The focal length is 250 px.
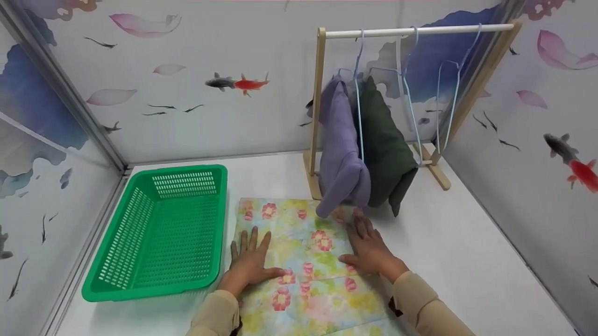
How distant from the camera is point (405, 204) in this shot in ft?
2.523

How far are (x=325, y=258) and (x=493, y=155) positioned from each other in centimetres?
60.9

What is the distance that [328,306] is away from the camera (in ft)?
1.807

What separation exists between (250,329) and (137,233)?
384 mm

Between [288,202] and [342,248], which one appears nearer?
[342,248]

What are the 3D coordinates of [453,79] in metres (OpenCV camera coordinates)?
(0.526, -0.292, 0.823)

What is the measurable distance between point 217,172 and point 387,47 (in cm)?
62.1

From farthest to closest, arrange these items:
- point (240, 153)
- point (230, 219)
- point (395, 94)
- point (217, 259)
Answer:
point (240, 153)
point (395, 94)
point (230, 219)
point (217, 259)

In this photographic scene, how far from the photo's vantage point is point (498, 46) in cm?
57.2

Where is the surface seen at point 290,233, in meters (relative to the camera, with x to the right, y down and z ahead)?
(-0.013, 0.183, 0.682)

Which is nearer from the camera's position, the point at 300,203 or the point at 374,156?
the point at 374,156

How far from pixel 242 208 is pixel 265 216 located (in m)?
0.070

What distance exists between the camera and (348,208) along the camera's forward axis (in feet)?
2.367

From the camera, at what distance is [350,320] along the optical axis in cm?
53.1

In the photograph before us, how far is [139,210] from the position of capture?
0.678 m

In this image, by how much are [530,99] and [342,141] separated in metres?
0.522

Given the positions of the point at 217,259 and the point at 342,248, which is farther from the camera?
the point at 342,248

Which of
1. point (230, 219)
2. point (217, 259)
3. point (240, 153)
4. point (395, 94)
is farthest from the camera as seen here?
point (240, 153)

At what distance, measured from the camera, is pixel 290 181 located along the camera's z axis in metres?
0.824

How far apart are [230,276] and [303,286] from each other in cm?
17.8

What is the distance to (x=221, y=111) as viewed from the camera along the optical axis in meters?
0.818

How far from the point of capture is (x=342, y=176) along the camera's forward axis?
1.823 feet

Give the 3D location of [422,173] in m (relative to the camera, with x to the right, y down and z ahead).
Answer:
(0.438, 0.021, 0.851)
